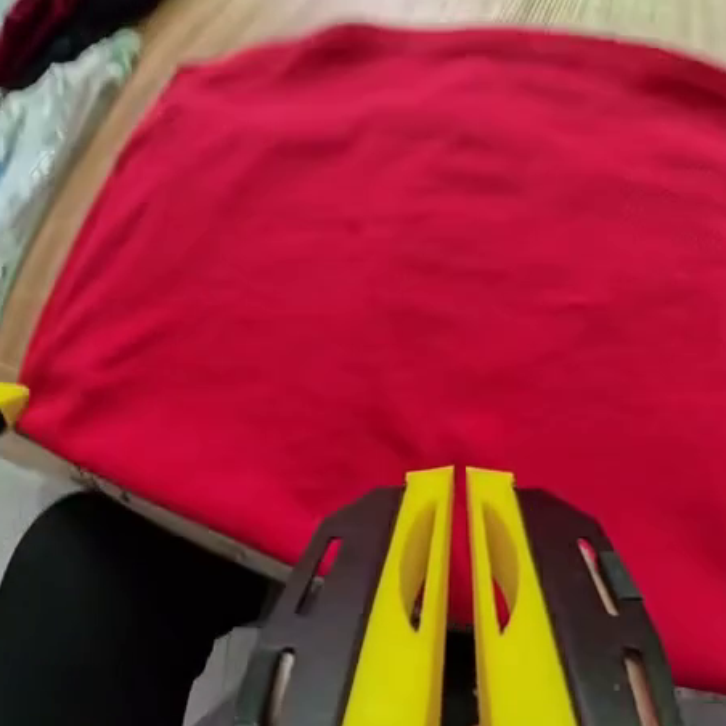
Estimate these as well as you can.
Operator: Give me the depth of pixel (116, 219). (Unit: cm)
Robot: I'd estimate 32.6 centimetres.
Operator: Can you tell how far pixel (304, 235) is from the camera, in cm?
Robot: That's 26.1 centimetres.
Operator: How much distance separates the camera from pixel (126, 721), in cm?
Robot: Estimated at 25.6 centimetres.
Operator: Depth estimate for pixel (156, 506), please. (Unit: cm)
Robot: That's 25.5 centimetres.
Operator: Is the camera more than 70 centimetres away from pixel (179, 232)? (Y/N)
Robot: N
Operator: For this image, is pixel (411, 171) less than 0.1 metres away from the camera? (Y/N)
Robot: N
